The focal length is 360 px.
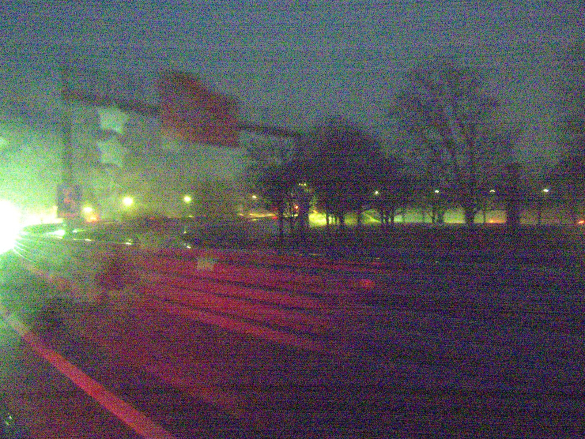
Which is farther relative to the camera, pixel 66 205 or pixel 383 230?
pixel 383 230

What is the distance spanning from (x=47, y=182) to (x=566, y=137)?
23456 millimetres

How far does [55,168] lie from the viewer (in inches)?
508

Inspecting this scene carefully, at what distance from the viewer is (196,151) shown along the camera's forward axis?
1673 centimetres

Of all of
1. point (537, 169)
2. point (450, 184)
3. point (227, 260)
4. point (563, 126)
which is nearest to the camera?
point (227, 260)

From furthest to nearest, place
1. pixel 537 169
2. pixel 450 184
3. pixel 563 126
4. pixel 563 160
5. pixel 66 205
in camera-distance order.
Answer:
pixel 450 184, pixel 537 169, pixel 563 160, pixel 563 126, pixel 66 205

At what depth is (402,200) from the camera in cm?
2910

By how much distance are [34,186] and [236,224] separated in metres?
57.3

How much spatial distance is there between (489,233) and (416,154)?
20.3 metres

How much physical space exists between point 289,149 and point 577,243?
2842 centimetres

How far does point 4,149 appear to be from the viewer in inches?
473

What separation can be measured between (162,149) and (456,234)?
168 ft

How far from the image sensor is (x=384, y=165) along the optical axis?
2820cm

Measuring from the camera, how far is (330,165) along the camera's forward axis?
2733cm

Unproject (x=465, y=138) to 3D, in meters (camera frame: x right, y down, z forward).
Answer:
(17.58, -7.99, 37.75)

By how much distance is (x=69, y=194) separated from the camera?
13192 mm

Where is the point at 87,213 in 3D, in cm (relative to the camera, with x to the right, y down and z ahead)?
(-772, -22, 1345)

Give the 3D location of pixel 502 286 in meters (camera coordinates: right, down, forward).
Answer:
(2.65, 0.83, 4.71)

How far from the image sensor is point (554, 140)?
19621 mm

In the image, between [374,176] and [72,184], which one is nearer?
[72,184]

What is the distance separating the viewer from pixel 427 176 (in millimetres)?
37335

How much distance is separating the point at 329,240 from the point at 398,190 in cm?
2177

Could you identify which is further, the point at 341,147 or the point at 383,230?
the point at 383,230
